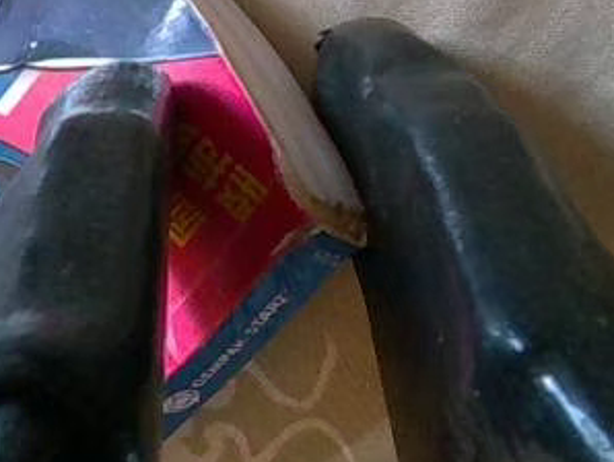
Which is at a greater distance from the camera, the spot at pixel column 334, row 161 or the spot at pixel column 270, row 320? Answer: The spot at pixel column 270, row 320
Out of the spot at pixel column 340, row 405 and the spot at pixel column 363, row 207, which one is the farther away? Answer: The spot at pixel column 340, row 405
What distance is the spot at pixel column 19, row 13 from the camera at? Answer: 110mm
Give me the range from the camera to the spot at pixel column 544, row 46. Answer: 97mm
Please give distance of the spot at pixel column 340, row 405 from the spot at pixel column 427, row 62. Answer: 49mm
Depth of the spot at pixel column 427, row 62 from the viewer? Answer: 89mm
